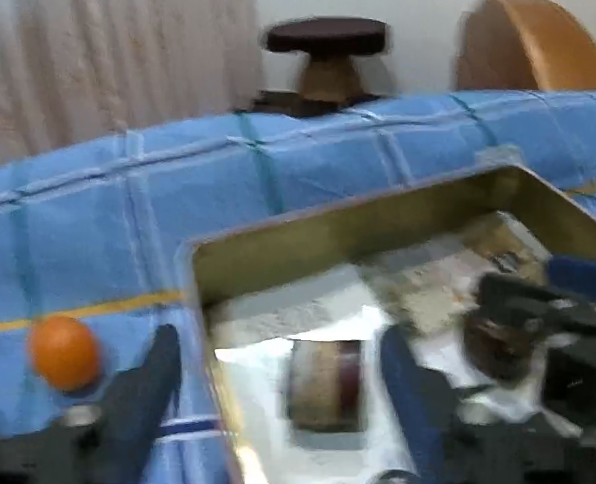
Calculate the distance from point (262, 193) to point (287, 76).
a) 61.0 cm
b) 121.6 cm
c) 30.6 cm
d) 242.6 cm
d)

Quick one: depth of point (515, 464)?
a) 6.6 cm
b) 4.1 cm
a)

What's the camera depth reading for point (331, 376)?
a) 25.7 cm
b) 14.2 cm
b)

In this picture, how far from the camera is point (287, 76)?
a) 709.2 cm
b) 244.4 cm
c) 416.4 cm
b)

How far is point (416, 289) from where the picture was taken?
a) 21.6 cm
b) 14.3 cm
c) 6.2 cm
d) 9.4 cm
a)

